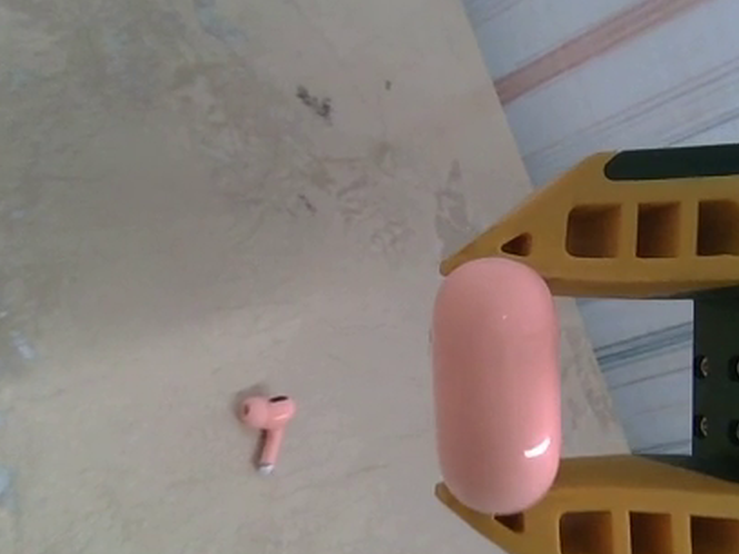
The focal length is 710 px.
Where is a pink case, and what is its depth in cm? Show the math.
Pixel: (494, 318)
Opposite edges: (496, 258), (496, 513)
Size in pixels = 513 - 258 = 255 px
Real size ~ 4.2 cm
Depth = focal length * real size / size in pixels = 710 * 4.2 / 255 = 11.7 cm
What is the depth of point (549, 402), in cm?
11.6
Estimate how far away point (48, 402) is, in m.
0.227
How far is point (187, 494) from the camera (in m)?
0.260
